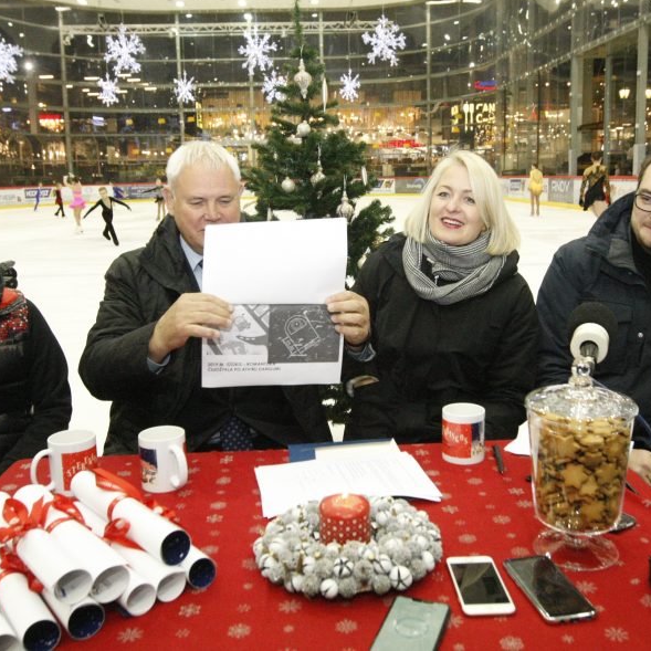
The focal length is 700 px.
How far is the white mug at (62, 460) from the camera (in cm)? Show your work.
Edge pixels: (31, 462), (97, 462)
True size across the view ≈ 11.9 cm
Size in pixels = 97 - 31 = 66 px
Distance from the camera = focal length * true size / size in pixels = 700 * 11.9 / 66 = 126.2 cm
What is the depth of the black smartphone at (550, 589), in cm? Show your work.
Edge pixels: (504, 562), (595, 615)
True size across the view ≈ 14.2 cm
Size in pixels = sqrt((595 - 504)^2 + (615 - 562)^2) = 105 px
Distance from the camera = focal length * true size / size in pixels = 700 * 14.2 / 105 = 94.7 cm
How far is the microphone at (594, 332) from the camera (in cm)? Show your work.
Edge pixels: (597, 301), (597, 363)
True size across the view ≈ 9.4 cm
Size in pixels = 363 - 301 = 62 px
Distance from the camera = focal length * true size / size in pixels = 700 * 9.4 / 62 = 106.1 cm
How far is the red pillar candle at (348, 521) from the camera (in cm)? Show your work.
Edge pixels: (318, 519), (371, 519)
True size across the view ≈ 7.2 cm
Size in pixels = 371 - 318 = 53 px
Distance from the camera = focal length * true size / size in pixels = 700 * 7.2 / 53 = 95.1 cm
